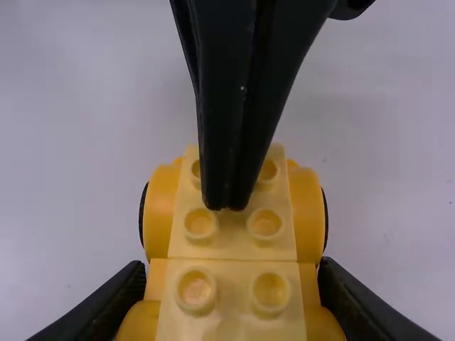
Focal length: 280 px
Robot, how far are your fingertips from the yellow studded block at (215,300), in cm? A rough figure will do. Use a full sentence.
Distance from the claw tips to the yellow studded block at (215,300) is estimated at 3 centimeters.
